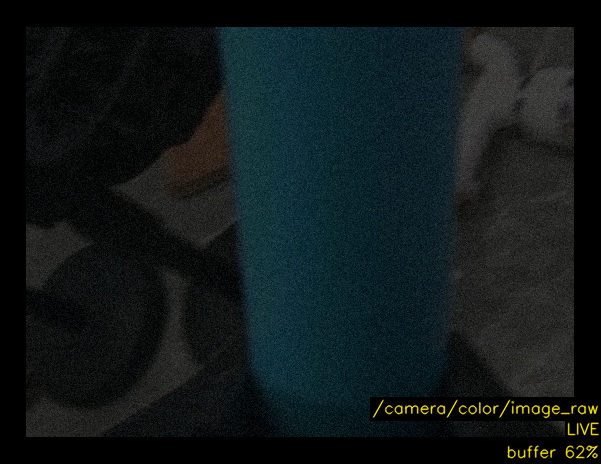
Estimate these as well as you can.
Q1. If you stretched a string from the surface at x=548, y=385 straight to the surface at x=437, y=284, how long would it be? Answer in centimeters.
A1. 24.7 cm

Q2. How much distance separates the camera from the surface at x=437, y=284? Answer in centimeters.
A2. 10.3 cm

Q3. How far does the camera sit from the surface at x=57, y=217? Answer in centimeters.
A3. 28.6 cm

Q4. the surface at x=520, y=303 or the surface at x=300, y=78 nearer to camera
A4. the surface at x=300, y=78

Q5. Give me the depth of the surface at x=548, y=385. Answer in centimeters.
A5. 32.1 cm

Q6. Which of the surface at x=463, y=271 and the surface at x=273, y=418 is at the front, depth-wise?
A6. the surface at x=273, y=418

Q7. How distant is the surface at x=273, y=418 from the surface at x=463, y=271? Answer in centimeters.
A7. 27.0 cm

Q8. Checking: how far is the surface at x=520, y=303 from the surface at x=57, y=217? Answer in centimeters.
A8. 21.4 cm

